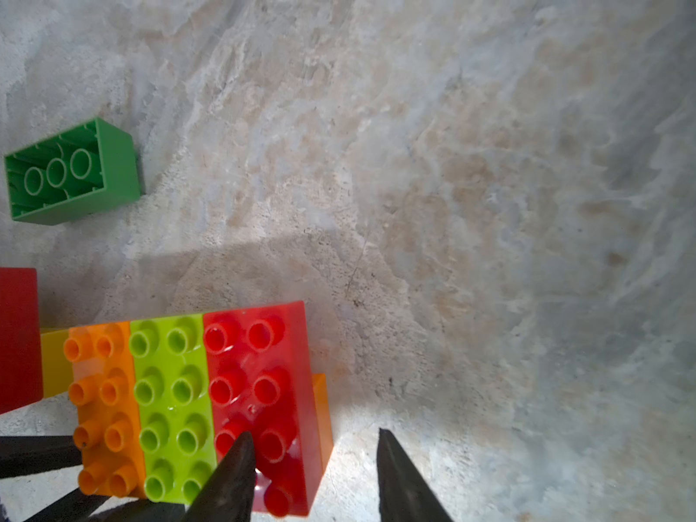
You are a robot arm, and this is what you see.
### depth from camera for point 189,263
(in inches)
5.5 in

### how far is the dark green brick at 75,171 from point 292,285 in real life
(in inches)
4.5 in

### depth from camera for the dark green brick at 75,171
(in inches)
5.0 in

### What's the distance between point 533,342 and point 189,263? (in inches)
6.1 in

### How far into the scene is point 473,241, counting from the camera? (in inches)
4.9 in

